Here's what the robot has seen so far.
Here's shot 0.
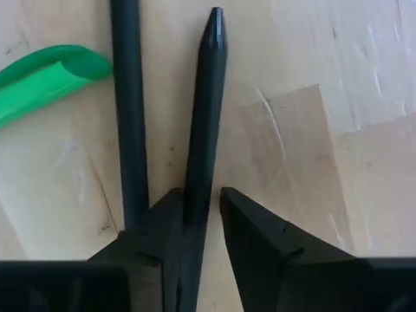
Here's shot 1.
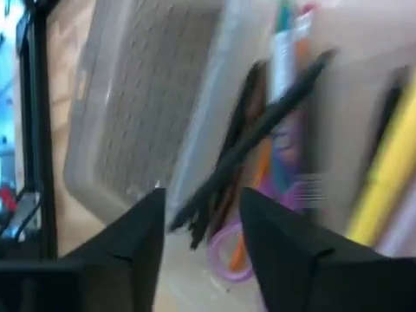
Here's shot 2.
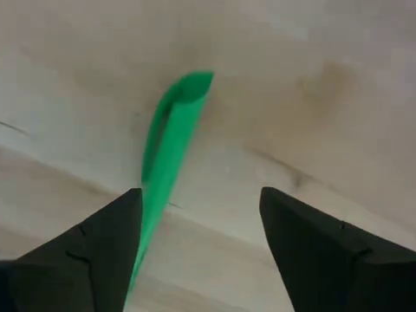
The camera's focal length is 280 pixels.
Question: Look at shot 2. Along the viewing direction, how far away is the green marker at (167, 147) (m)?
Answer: I'd say 0.130 m.

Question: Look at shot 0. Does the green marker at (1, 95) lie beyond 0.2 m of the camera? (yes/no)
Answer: No

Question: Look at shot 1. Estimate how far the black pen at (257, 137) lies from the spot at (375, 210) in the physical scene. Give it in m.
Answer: Around 0.076 m, point to point.

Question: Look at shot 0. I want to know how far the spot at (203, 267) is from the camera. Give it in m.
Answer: Around 0.119 m.

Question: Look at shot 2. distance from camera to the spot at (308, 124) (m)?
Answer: The depth is 0.138 m.

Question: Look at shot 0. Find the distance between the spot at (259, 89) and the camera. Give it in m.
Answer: Somewhere near 0.107 m.

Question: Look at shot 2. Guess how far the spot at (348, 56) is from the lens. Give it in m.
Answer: It's about 0.126 m away.

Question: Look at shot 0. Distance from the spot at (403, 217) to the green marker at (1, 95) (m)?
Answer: Roughly 0.166 m in a straight line.

